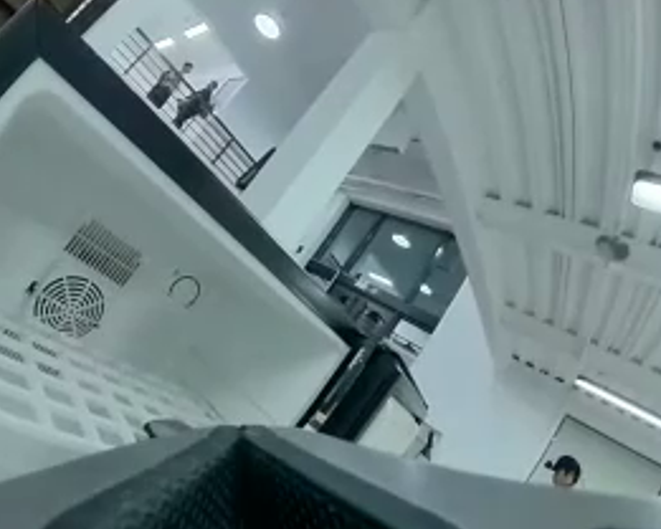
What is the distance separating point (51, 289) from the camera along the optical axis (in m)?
0.332

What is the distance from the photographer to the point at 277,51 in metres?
2.726

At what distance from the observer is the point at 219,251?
25.4 cm

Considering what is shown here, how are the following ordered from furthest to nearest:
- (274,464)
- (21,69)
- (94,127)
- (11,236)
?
1. (11,236)
2. (94,127)
3. (21,69)
4. (274,464)

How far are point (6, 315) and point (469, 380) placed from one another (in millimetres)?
5848

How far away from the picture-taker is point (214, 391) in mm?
434

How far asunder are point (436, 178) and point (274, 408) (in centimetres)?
258.8

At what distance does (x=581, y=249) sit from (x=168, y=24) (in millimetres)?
3409

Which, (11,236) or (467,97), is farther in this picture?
(467,97)

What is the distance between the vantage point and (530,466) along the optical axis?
4.860 m

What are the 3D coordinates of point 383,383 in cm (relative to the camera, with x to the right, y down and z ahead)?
(5.6, 12.1, 39.0)

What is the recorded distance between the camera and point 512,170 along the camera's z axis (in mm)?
2554

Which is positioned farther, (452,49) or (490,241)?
(490,241)

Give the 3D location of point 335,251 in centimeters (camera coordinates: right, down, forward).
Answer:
(7.9, -18.4, 562.6)

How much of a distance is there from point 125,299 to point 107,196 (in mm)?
129

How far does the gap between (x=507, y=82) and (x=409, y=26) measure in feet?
2.165

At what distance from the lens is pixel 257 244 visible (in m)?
0.265

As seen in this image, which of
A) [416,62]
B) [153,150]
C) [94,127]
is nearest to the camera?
[94,127]

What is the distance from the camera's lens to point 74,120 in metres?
0.155

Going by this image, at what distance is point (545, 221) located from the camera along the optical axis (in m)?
2.695

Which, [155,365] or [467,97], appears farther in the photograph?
[467,97]

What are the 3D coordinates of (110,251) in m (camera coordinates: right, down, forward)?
(-0.241, -0.013, 0.375)

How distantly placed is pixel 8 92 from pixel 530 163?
8.977 feet
